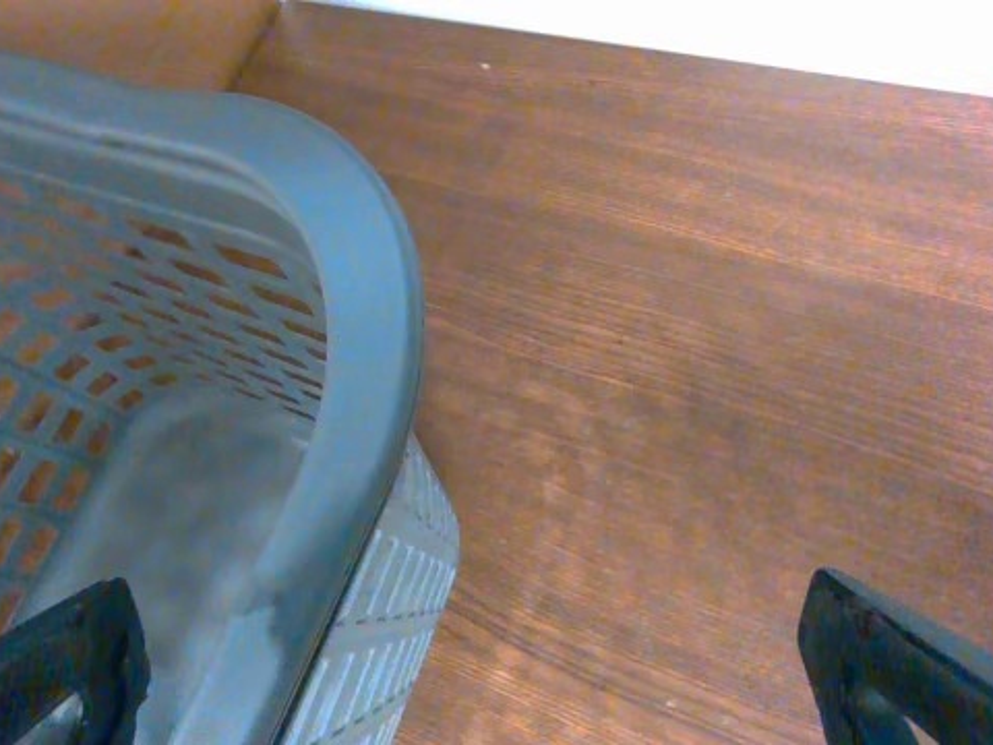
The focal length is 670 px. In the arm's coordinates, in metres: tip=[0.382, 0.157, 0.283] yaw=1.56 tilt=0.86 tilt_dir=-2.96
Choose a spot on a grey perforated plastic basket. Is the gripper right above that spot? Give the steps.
Grey perforated plastic basket: pixel (104, 245)
Going straight down, the gripper lands at: (588, 639)
Offset right in the image ≈ -0.155 m
Offset up in the image ≈ 0.128 m
Image right, in the arm's axes = (cos(yaw), sin(yaw)) = (cos(1.56), sin(1.56)) = (0.011, 1.000)
Image up, in the arm's axes = (-sin(yaw), cos(yaw)) = (-1.000, 0.011)
Move = offset right × image right + offset up × image up = -0.155 × (0.011, 1.000) + 0.128 × (-1.000, 0.011) = (-0.130, -0.154) m
Target = tip + move = (0.382, 0.157) + (-0.130, -0.154) = (0.252, 0.003) m
Length of the move = √((-0.130)² + (-0.154)²) = 0.202 m
Lined up (within 0.02 m)? 0.202 ≥ 0.02, so no
